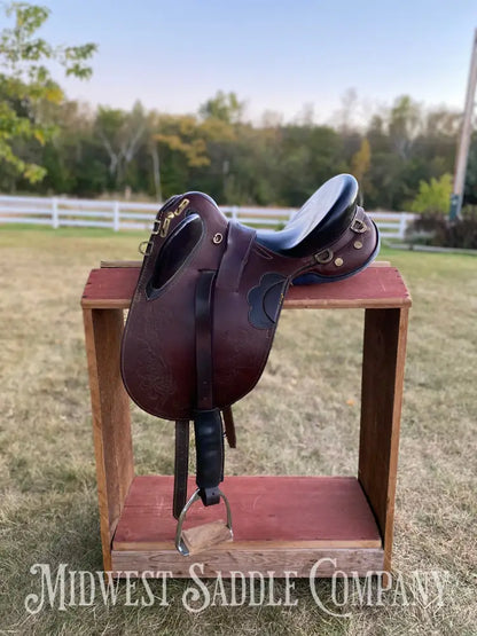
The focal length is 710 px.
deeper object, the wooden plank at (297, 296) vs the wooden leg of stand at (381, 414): The wooden leg of stand.
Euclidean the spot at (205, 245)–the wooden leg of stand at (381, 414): 0.64 metres.
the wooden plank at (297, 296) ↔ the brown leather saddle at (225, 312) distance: 0.17 metres.
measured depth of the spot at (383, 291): 1.54 metres.
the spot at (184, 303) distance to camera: 1.48 metres.
